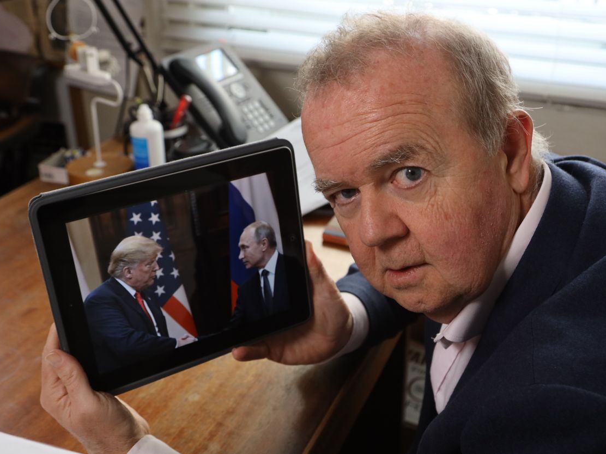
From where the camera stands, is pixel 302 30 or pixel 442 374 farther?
pixel 302 30

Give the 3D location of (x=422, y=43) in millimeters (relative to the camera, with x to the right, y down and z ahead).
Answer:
(142, -218, 760)

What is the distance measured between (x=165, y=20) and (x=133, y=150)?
0.72m

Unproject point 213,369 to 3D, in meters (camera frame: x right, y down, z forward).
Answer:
(-0.14, 0.23, 1.01)

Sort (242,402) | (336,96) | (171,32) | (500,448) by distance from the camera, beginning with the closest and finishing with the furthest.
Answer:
(500,448) < (336,96) < (242,402) < (171,32)

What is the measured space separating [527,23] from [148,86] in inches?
39.0

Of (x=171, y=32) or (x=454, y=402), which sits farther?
(x=171, y=32)

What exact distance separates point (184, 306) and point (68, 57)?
1.70 m

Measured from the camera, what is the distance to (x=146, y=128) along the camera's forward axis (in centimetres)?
143

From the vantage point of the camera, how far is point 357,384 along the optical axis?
1.02 m

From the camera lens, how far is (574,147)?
1.69 meters

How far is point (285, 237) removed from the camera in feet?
2.89

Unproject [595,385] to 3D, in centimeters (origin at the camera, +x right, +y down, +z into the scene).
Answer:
(29, 16, 62)

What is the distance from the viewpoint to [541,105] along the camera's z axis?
1698mm

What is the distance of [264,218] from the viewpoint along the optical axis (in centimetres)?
86

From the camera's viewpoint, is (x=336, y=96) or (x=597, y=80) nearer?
(x=336, y=96)

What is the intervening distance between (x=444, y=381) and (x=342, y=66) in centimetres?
51

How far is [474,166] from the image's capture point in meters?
0.77

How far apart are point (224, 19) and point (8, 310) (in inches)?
45.6

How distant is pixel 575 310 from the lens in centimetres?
70

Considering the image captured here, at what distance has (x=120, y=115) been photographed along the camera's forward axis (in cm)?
188

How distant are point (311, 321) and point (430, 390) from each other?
241 mm

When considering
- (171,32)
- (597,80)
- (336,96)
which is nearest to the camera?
(336,96)
